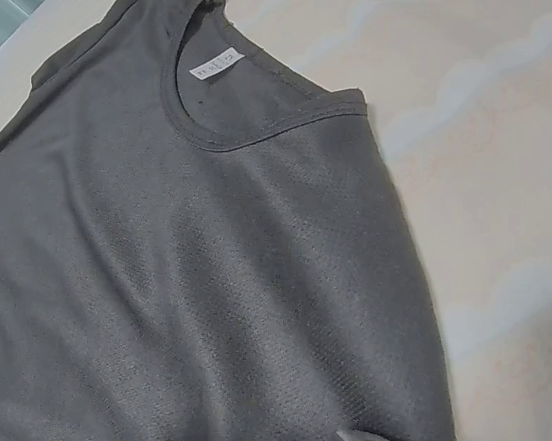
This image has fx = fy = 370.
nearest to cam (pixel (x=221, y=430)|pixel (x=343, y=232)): Pixel (x=221, y=430)
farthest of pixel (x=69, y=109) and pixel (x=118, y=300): Pixel (x=69, y=109)
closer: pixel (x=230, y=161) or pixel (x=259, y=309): Pixel (x=259, y=309)
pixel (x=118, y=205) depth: 20 centimeters
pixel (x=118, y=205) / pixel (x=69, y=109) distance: 18 centimeters
